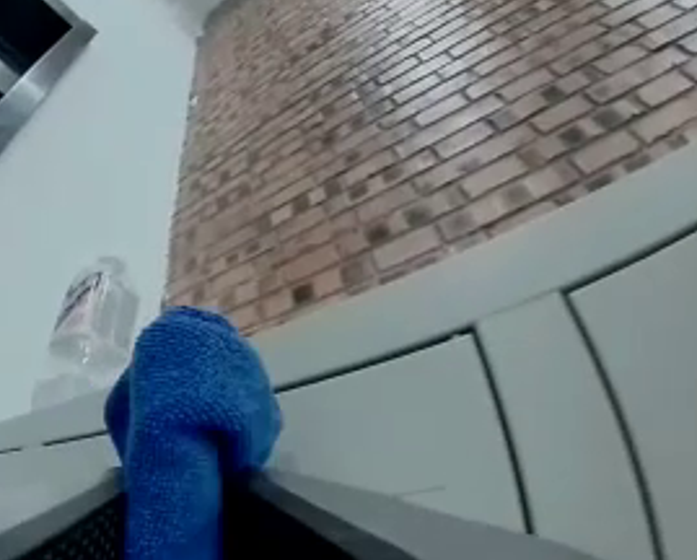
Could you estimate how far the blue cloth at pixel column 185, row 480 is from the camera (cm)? 7
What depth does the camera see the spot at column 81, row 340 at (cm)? 26
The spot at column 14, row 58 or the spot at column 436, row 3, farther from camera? spot at column 436, row 3
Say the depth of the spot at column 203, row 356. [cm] 9
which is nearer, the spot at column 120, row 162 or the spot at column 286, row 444 spot at column 286, row 444
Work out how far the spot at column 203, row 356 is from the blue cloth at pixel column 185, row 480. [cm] 3
